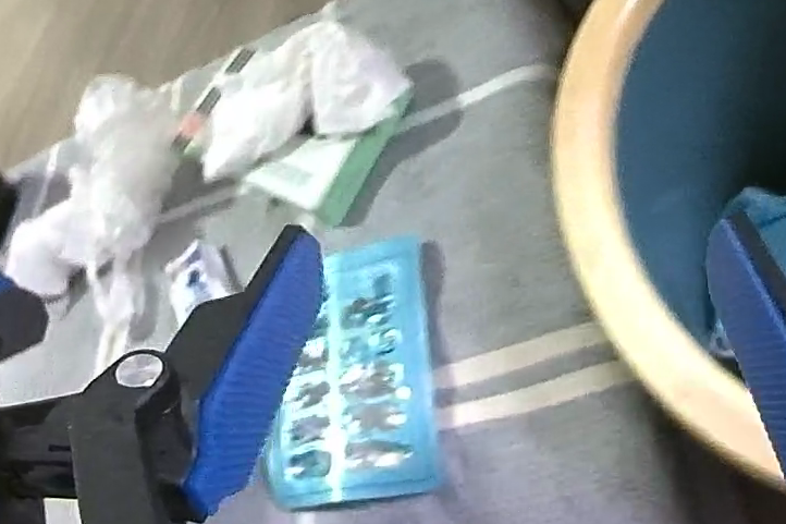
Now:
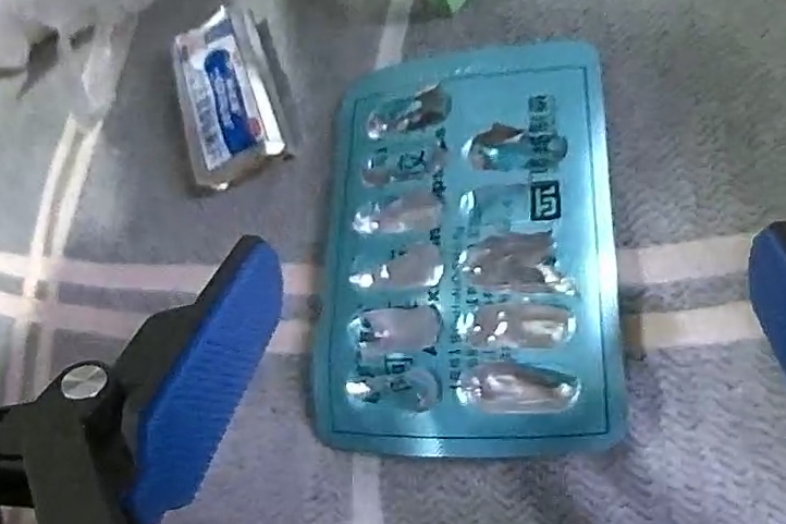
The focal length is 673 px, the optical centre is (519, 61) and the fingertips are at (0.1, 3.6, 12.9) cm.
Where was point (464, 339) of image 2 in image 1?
[347, 431]
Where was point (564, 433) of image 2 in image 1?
[410, 480]
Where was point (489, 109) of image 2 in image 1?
[354, 289]
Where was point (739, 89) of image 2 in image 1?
[510, 249]
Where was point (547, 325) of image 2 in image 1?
[394, 417]
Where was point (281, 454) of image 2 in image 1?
[257, 519]
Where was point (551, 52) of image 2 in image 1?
[390, 246]
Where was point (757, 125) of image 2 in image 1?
[521, 272]
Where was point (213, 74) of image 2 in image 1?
[194, 287]
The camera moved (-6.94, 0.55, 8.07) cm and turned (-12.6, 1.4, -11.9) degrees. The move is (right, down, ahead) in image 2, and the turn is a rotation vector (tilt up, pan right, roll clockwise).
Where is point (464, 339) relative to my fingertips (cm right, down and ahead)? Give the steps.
In image 1: (347, 431)
Lens distortion: too large to triangulate
Estimated depth ~ 12.9 cm
Right of the camera ~ -1.1 cm
Down from the camera ~ 5.7 cm
Offset = (right, down, depth) - fingertips = (-1.1, 5.7, 12.9) - (0.1, 3.6, 12.9) = (-1.2, 2.1, 0.0) cm
Would the fingertips close on that exact spot? no
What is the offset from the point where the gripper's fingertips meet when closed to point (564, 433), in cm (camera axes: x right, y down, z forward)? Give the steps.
In image 1: (410, 480)
Lens distortion: too large to triangulate
Estimated depth ~ 11.6 cm
Right of the camera ~ 0.9 cm
Down from the camera ~ 7.2 cm
Offset = (right, down, depth) - fingertips = (0.9, 7.2, 11.6) - (0.1, 3.6, 12.9) = (0.8, 3.6, -1.3) cm
Would the fingertips close on that exact spot? no
